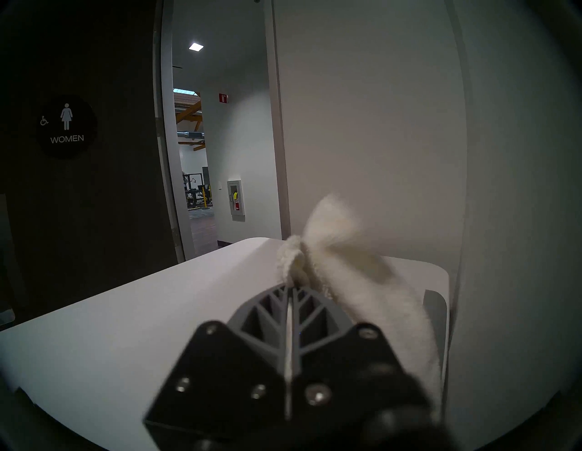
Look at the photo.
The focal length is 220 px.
1. What's the spatial distance between the white table located at (110,315) and the spot at pixel (275,208) in inches? Round it. Don't use digits.
One hundred two inches
2. Is the camera more than 33 inches away from the spot at pixel (164,229)?
Yep
3. What's the spatial distance between the spot at pixel (164,229) and the spot at pixel (194,133) in inches? Round it. Don't use digits.
One hundred thirty-five inches
4. What's the range from the camera to the white table located at (110,315) in inches? Round it. Don't use digits.
Eleven inches
